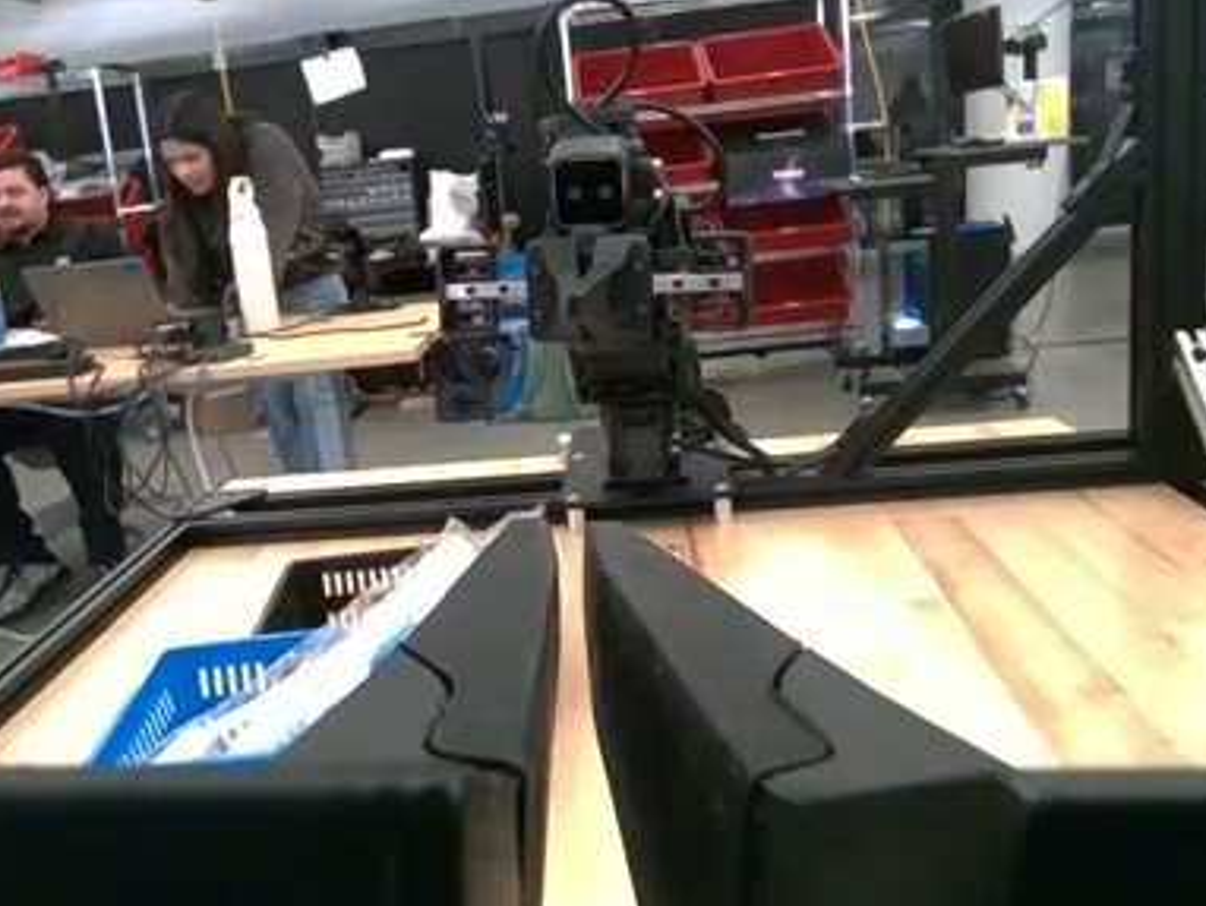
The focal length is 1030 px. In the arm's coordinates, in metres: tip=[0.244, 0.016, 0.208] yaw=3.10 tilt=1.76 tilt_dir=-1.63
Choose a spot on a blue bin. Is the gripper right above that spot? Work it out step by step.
Blue bin: at (200, 673)
Spot straight below the gripper: below the image
Offset right in the image ≈ -0.159 m
Offset up in the image ≈ 0.360 m
Image right, in the arm's axes = (cos(yaw), sin(yaw)) = (cos(3.10), sin(3.10)) = (-0.999, 0.042)
Image up, in the arm's axes = (-sin(yaw), cos(yaw)) = (-0.042, -0.999)
Move = offset right × image right + offset up × image up = -0.159 × (-0.999, 0.042) + 0.360 × (-0.042, -0.999) = (0.144, -0.366) m
Goal = tip + move = (0.244, 0.016) + (0.144, -0.366) = (0.388, -0.350) m
Length of the move = √(0.144² + (-0.366)²) = 0.393 m
Lined up (within 0.02 m)? 0.393 ≥ 0.02, so no
